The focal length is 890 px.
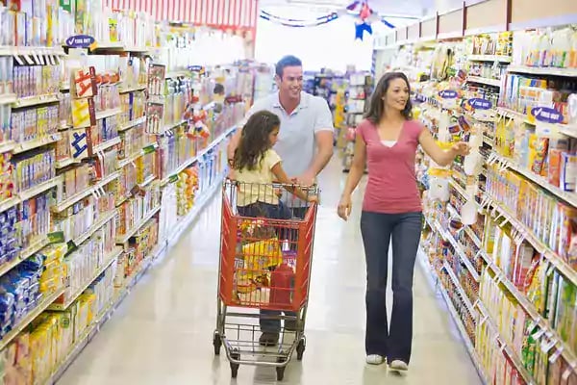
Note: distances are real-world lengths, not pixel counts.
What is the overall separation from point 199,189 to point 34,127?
6.65 meters

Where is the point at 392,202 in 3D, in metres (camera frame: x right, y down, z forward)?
(0.60, 0.06, 5.11)

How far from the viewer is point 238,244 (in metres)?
4.93

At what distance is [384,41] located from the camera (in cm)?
1644

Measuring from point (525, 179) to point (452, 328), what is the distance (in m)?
2.15

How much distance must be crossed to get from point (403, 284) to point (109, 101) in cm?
235

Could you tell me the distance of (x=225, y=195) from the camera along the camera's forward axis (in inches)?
200

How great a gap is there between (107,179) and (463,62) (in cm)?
301

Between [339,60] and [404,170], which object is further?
[339,60]

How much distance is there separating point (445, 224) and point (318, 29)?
19.9 metres

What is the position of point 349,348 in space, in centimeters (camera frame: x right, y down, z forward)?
(40, 103, 583)

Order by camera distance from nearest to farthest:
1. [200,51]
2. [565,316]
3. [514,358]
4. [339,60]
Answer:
[565,316], [514,358], [200,51], [339,60]

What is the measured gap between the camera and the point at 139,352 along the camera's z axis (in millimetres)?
5535

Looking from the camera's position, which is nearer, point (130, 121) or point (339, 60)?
point (130, 121)

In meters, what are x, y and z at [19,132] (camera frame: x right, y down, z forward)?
(-1.26, -0.28, 4.15)

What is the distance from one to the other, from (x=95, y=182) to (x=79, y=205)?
0.39 metres

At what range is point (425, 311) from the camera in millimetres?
6879

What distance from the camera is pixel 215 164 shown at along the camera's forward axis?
12.8 metres

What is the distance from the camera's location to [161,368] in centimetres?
527

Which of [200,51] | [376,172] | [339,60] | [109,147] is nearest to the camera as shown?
[376,172]

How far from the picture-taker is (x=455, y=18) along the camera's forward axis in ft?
26.1

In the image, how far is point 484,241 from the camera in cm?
548

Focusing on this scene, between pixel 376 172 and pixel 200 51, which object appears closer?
pixel 376 172
